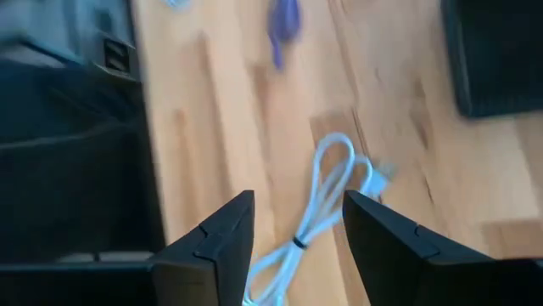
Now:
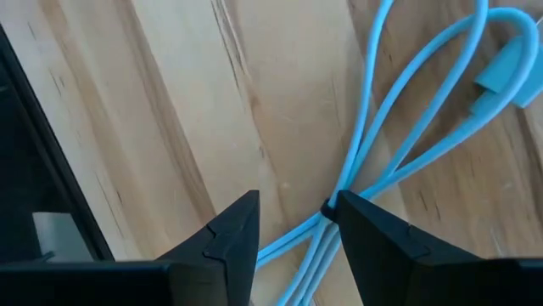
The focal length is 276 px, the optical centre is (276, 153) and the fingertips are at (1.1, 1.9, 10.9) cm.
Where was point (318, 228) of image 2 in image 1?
[290, 249]
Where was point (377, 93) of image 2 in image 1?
[321, 180]
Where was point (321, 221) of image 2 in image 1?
[292, 245]
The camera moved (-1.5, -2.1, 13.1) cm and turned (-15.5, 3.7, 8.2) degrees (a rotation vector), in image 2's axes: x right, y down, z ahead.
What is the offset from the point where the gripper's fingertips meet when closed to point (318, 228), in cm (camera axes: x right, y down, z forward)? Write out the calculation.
In image 1: (290, 249)
Lens distortion: small
Corrected for the turn = (290, 249) rotated by (15.5, -3.7, -8.2) degrees = (279, 169)
Disparity in y = 169 - 228 = -59 px
Pixels from centre = 169 - 153 = 16 px
Depth = (focal length * move down - pixels from centre * move ahead) / disparity = (276 * (-2.1) - 16 * 13.1) / (-59) = (-579.6 - 209.6) / (-59) = -789.2 / (-59) = 13.4 cm
Right of the camera = (x - centre x) * depth / focal length = (318 - 276) * 13.4 / 276 = 2.0 cm
Down from the camera = (y - centre y) * depth / focal length = (228 - 153) * 13.4 / 276 = 3.6 cm
Offset = (right, down, depth) - fingertips = (2.0, 3.6, 13.4) - (1.1, 1.9, 10.9) = (0.9, 1.7, 2.5) cm
Between the fingers? no
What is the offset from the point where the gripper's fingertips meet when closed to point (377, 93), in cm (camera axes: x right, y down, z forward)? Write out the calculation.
In image 1: (321, 180)
Lens distortion: small
Corrected for the turn = (321, 180) rotated by (15.5, -3.7, -8.2) degrees = (301, 100)
Disparity in x = 301 - 377 = -76 px
Pixels from centre = 301 - 276 = 25 px
Depth = (focal length * move right - pixels from centre * move ahead) / disparity = (276 * (-1.5) - 25 * 13.1) / (-76) = (-414 - 327.5) / (-76) = -741.5 / (-76) = 9.8 cm
Right of the camera = (x - centre x) * depth / focal length = (377 - 276) * 9.8 / 276 = 3.6 cm
Down from the camera = (y - centre y) * depth / focal length = (93 - 153) * 9.8 / 276 = -2.1 cm
Offset = (right, down, depth) - fingertips = (3.6, -2.1, 9.8) - (1.1, 1.9, 10.9) = (2.5, -4.0, -1.1) cm
Between the fingers? no
